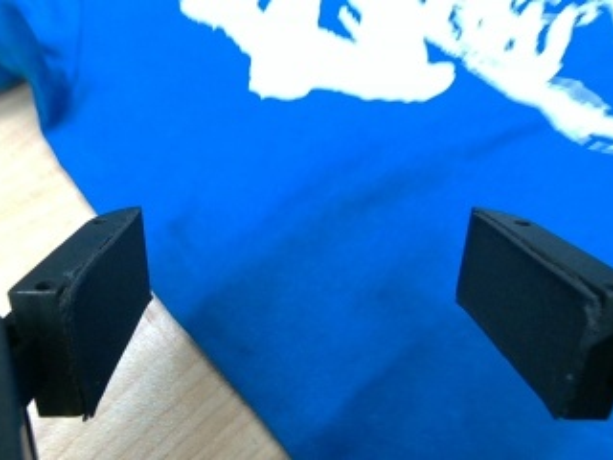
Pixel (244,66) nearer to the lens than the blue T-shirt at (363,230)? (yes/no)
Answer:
No.
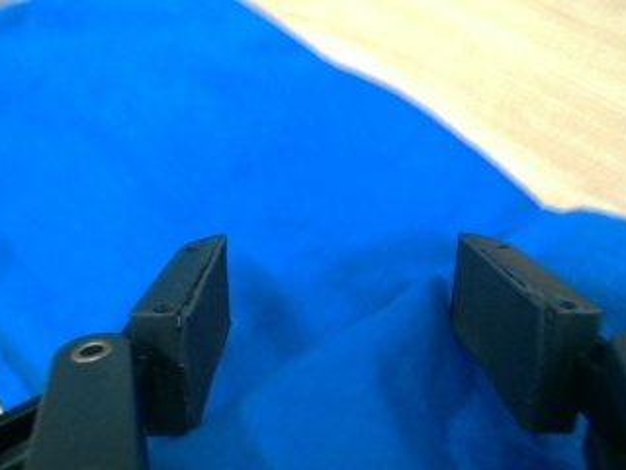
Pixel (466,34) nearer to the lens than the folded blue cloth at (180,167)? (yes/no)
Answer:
No.
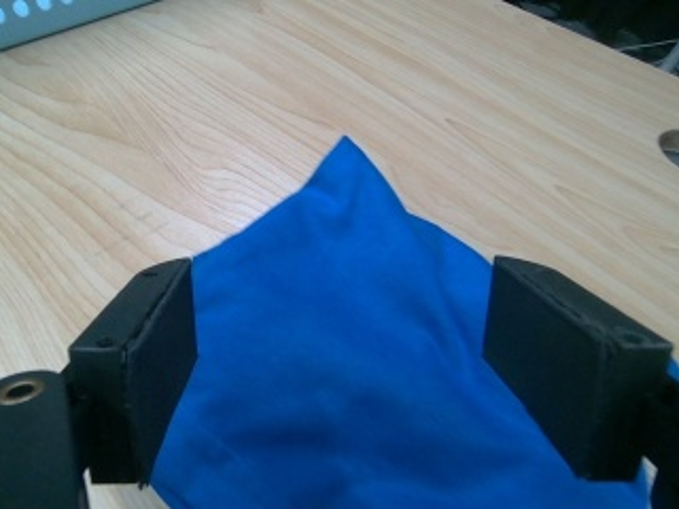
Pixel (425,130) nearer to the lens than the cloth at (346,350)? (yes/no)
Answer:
No.
